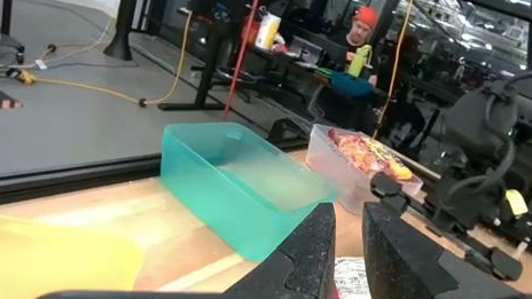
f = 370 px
**Question:** Based on this wrist cam shot, is the yellow bin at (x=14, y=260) left of where the TCP is now? Yes or no?
**Answer:** yes

**Question:** How far ahead of your fingertips is the yellow bin, counting only the way the gripper faces? Tell me briefly.
**Answer:** Approximately 0.089 metres.

**Question:** In the picture from the camera on the wrist, what's the up/down difference between the yellow bin and the gripper's direction line? Tell me briefly.
**Answer:** 0.083 metres down in the tool frame.

